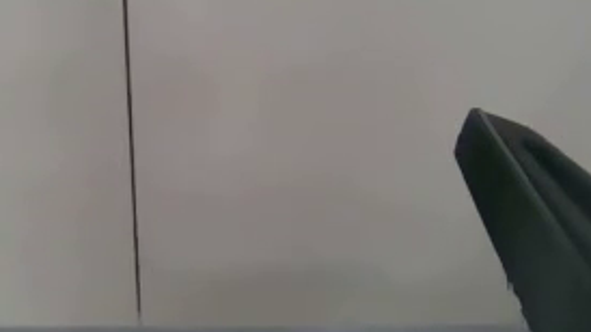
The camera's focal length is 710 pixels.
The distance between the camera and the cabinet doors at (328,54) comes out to 54.4 cm.
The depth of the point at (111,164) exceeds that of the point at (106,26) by 8.4 cm.
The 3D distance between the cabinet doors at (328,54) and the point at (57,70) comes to 20.6 cm.
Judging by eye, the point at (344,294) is 73.8 cm from the camera.
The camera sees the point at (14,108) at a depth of 52.8 cm.
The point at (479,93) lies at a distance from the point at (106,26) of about 29.6 cm.
